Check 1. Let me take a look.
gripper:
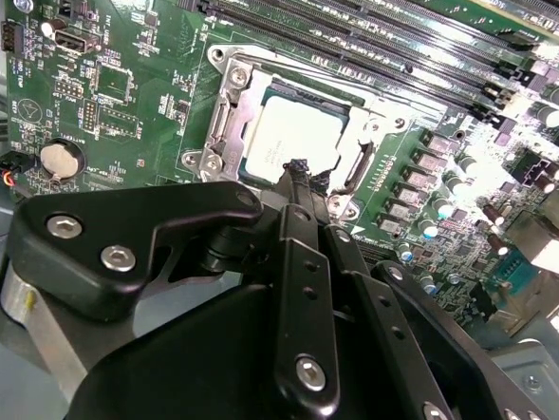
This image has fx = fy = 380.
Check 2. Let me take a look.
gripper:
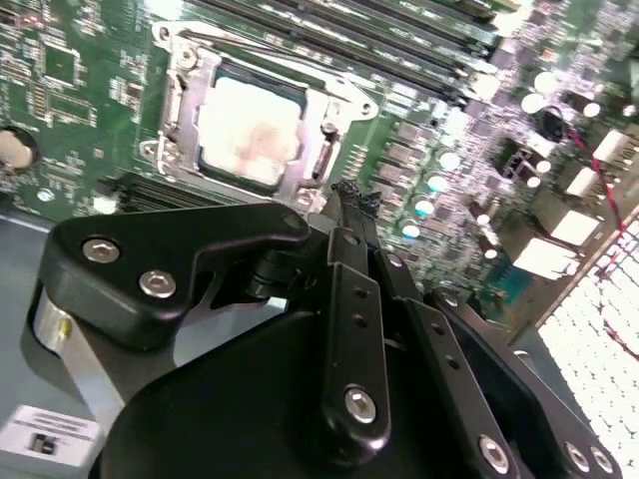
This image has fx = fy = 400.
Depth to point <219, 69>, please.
approx. 171mm
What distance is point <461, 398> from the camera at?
approx. 73mm
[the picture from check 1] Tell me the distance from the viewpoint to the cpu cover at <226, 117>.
approx. 183mm
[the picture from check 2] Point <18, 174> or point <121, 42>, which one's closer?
point <121, 42>
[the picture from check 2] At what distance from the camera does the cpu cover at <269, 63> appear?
approx. 171mm
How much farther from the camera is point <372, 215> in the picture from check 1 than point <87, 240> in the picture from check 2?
145mm
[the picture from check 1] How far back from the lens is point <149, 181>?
approx. 208mm
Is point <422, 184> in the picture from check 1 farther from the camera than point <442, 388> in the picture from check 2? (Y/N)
Y
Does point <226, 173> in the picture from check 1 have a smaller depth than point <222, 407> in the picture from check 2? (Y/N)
N
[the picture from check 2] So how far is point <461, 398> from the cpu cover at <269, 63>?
approx. 152mm
